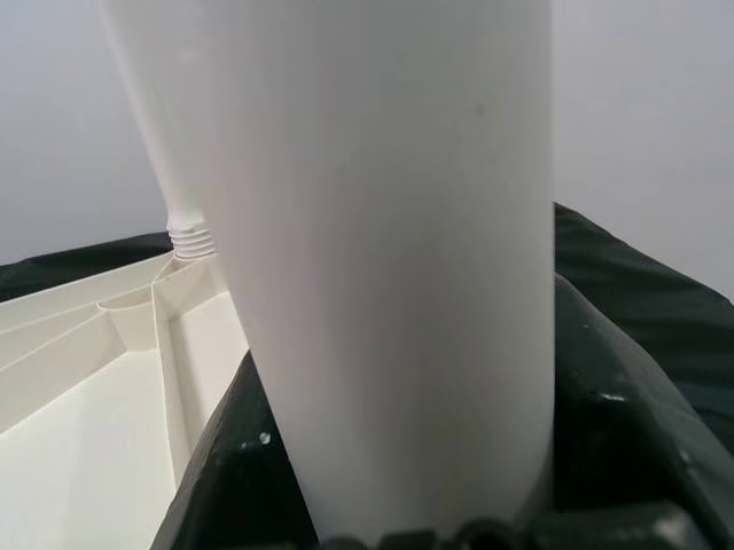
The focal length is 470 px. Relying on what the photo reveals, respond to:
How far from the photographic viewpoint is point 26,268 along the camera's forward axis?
45.1cm

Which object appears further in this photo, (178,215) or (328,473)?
(178,215)

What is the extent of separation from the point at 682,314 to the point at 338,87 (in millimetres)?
304

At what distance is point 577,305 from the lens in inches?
2.84

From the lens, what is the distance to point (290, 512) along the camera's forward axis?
2.42 inches

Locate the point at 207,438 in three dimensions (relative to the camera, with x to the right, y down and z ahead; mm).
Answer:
(-22, 23, 62)

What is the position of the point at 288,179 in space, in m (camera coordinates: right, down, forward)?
(-0.009, -0.010, 0.051)

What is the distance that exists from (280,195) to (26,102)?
1.692ft

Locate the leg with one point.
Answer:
(379, 253)

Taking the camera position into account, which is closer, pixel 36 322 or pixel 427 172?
pixel 427 172

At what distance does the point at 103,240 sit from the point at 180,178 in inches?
9.26

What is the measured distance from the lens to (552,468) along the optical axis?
0.06 m

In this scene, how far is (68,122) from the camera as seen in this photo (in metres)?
0.44

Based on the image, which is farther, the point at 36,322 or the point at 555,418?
the point at 36,322

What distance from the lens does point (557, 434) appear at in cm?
6.0

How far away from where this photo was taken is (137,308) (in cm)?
31.4

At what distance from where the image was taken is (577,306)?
7.2 cm

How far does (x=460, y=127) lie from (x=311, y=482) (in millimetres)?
47
